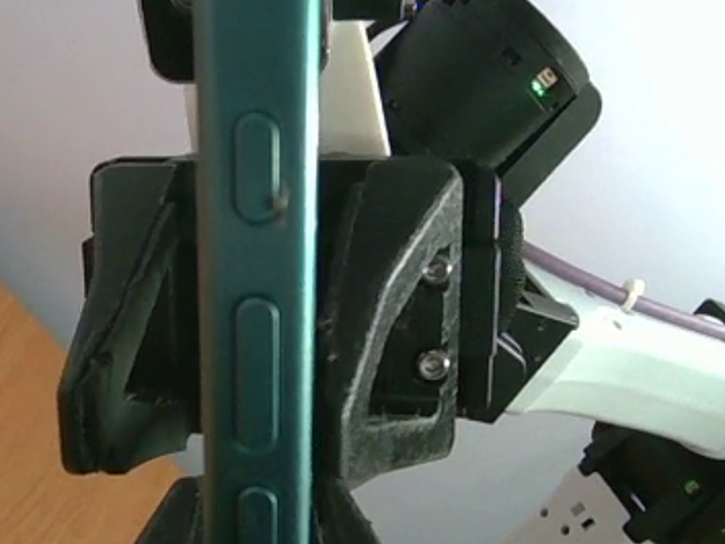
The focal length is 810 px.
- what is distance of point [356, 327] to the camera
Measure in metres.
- Around 0.134 metres.
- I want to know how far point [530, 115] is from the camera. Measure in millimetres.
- Maybe 262 millimetres.
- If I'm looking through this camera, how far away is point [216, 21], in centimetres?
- The depth is 4.4 centimetres.
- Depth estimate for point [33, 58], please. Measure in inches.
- Looks like 28.3 inches.
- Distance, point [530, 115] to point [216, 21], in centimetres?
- Somewhere around 22.9 centimetres.
